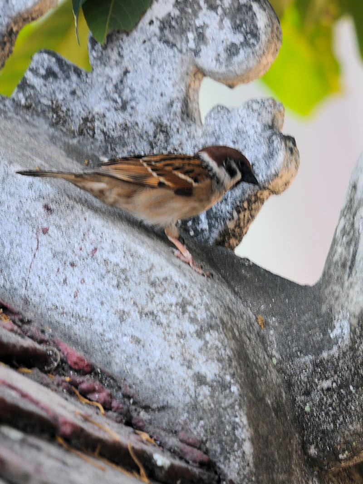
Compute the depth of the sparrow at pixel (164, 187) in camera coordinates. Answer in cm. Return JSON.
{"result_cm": 41.4}
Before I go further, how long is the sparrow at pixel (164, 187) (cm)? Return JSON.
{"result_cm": 13.3}
